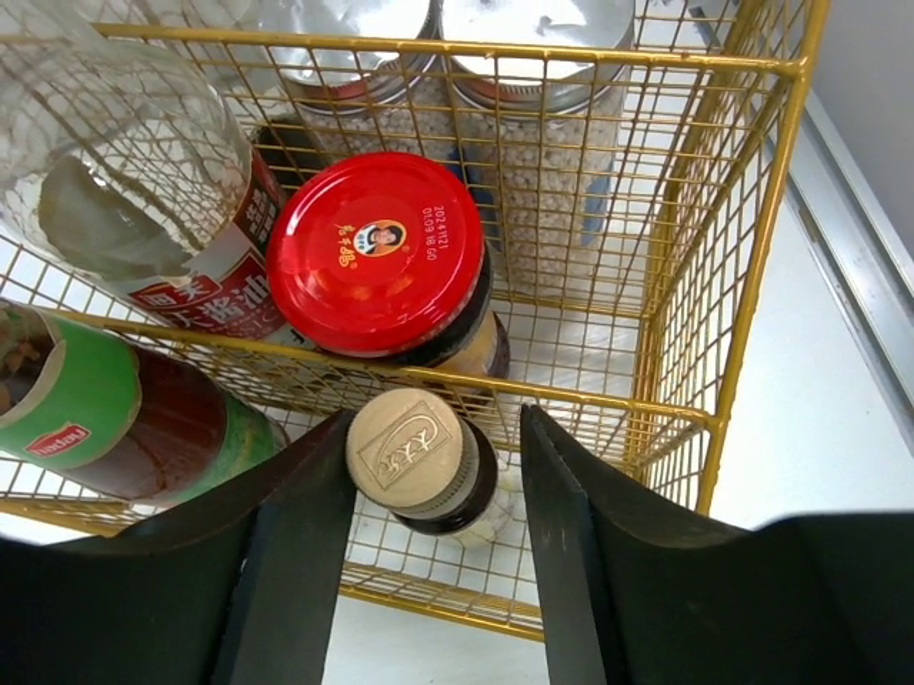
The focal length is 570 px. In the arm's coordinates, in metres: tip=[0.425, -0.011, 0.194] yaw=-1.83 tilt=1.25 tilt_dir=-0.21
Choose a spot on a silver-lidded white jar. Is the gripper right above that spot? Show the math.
Silver-lidded white jar: pixel (547, 153)
Going straight down, the gripper lands at: (440, 419)
Offset right in the picture ≈ 0.034 m
Offset up in the picture ≈ 0.091 m
Picture right, in the arm's axes = (cos(yaw), sin(yaw)) = (cos(-1.83), sin(-1.83)) = (-0.256, -0.967)
Picture up, in the arm's axes = (-sin(yaw), cos(yaw)) = (0.967, -0.256)
Move = offset right × picture right + offset up × picture up = 0.034 × (-0.256, -0.967) + 0.091 × (0.967, -0.256) = (0.079, -0.056) m
Target = tip + move = (0.425, -0.011) + (0.079, -0.056) = (0.504, -0.067) m
Length of the move = √(0.079² + (-0.056)²) = 0.097 m
Lined up (within 0.02 m)? 0.097 ≥ 0.02, so no
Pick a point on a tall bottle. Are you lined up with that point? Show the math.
Tall bottle: pixel (134, 181)
Going straight down, the gripper lands at: (440, 419)
Offset right in the picture ≈ -0.067 m
Offset up in the picture ≈ 0.050 m
Picture right, in the arm's axes = (cos(yaw), sin(yaw)) = (cos(-1.83), sin(-1.83)) = (-0.256, -0.967)
Picture up, in the arm's axes = (-sin(yaw), cos(yaw)) = (0.967, -0.256)
Move = offset right × picture right + offset up × picture up = -0.067 × (-0.256, -0.967) + 0.050 × (0.967, -0.256) = (0.066, 0.052) m
Target = tip + move = (0.425, -0.011) + (0.066, 0.052) = (0.491, 0.041) m
Length of the move = √(0.066² + 0.052²) = 0.084 m
Lined up (within 0.02 m)? 0.084 ≥ 0.02, so no
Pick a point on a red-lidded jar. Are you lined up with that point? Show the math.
Red-lidded jar: pixel (379, 267)
Going straight down, the gripper lands at: (440, 419)
Offset right in the picture ≈ -0.017 m
Offset up in the picture ≈ 0.044 m
Picture right, in the arm's axes = (cos(yaw), sin(yaw)) = (cos(-1.83), sin(-1.83)) = (-0.256, -0.967)
Picture up, in the arm's axes = (-sin(yaw), cos(yaw)) = (0.967, -0.256)
Move = offset right × picture right + offset up × picture up = -0.017 × (-0.256, -0.967) + 0.044 × (0.967, -0.256) = (0.047, 0.005) m
Target = tip + move = (0.425, -0.011) + (0.047, 0.005) = (0.472, -0.006) m
Length of the move = √(0.047² + 0.005²) = 0.047 m
Lined up (within 0.02 m)? 0.047 ≥ 0.02, so no
